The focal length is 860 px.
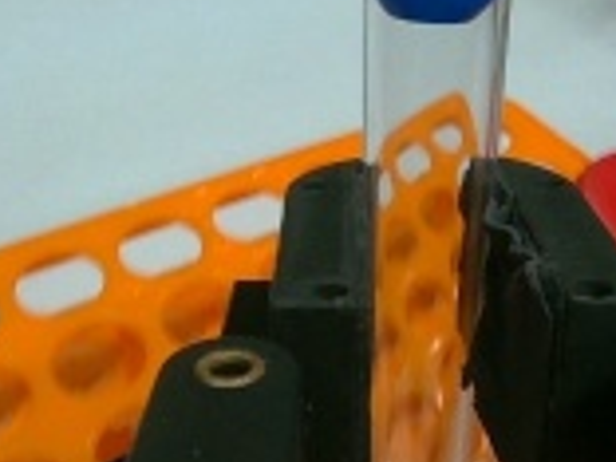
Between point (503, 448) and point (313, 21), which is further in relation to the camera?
point (313, 21)

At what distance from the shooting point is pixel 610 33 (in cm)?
36.2

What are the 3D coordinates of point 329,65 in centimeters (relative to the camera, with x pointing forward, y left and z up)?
(33.4, -0.9, 6.5)

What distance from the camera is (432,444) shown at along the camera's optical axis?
0.087 m

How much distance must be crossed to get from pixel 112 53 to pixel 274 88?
6.6cm

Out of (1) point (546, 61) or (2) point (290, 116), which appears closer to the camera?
(2) point (290, 116)

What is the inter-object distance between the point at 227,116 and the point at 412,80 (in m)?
0.240

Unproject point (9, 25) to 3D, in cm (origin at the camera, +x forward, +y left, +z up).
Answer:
(34.3, 11.8, 8.2)

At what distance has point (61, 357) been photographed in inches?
6.61

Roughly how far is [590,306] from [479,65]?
0.073 ft

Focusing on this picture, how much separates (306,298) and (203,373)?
1.2 cm

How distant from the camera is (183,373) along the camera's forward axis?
72 mm

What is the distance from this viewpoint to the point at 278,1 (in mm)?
368

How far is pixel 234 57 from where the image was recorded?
334 millimetres

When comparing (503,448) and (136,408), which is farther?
(136,408)

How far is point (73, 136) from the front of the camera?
29.4cm

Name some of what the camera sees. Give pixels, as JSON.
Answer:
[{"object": "clear tube", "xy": [424, 246]}]

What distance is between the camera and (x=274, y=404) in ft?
0.222
